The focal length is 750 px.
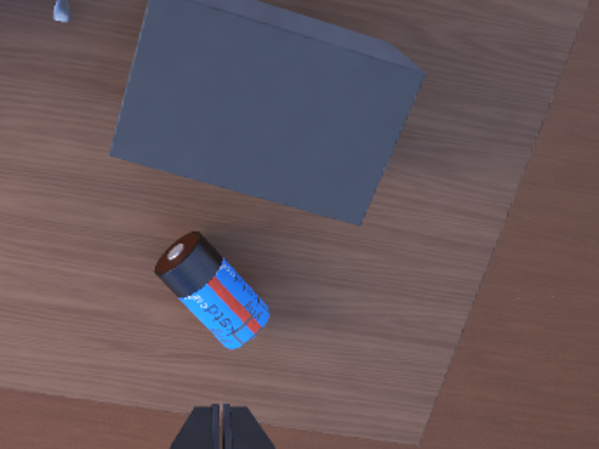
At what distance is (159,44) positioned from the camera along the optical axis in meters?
0.302

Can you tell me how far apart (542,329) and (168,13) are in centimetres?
108.3

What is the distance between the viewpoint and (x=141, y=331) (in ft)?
1.429

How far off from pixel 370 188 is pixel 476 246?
12.3 centimetres

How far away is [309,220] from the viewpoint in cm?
41.9

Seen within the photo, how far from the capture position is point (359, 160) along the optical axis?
0.334 metres

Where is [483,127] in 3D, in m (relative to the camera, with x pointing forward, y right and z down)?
(0.410, 0.094, -0.050)

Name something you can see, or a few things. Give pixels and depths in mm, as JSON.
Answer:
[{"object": "box", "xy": [263, 100], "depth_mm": 318}, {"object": "battery", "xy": [213, 289], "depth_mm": 394}]

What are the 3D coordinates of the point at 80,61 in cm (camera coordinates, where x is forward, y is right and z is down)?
(36.8, -10.9, -8.2)

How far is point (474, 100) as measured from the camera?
0.403 m

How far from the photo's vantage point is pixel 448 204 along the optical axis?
16.77 inches

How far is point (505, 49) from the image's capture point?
0.395 metres

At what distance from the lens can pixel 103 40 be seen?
36.6 cm
